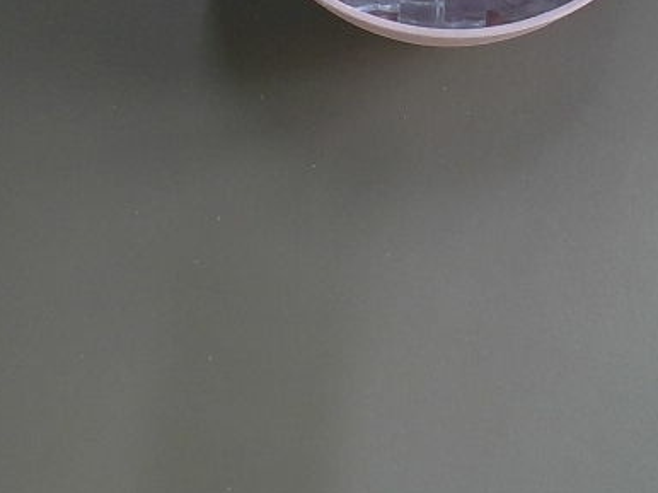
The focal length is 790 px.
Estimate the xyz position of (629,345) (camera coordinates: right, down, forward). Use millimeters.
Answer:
(150, 49, 382)

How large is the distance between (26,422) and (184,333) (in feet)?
0.298

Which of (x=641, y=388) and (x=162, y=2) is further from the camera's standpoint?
(x=162, y=2)

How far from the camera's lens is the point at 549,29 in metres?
0.394

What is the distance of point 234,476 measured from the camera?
1.310 ft

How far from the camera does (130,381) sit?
1.335 ft

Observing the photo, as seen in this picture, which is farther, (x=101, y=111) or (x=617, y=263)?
(x=101, y=111)

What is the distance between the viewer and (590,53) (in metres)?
0.391

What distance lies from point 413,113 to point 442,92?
0.71 inches

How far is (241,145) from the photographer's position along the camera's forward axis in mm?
407

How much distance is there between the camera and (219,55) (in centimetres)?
41.0

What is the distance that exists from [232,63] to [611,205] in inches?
8.10

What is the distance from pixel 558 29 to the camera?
0.394 meters

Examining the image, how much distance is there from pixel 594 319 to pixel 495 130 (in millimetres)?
107

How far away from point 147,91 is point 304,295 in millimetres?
132

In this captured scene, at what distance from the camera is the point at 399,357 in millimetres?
394

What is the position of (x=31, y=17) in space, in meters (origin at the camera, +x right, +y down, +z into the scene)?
(-0.153, -0.118, 0.421)

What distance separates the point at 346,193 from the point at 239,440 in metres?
0.135

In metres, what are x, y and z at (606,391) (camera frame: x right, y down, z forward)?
(0.138, 0.072, 0.382)

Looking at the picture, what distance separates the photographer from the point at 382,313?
0.396m
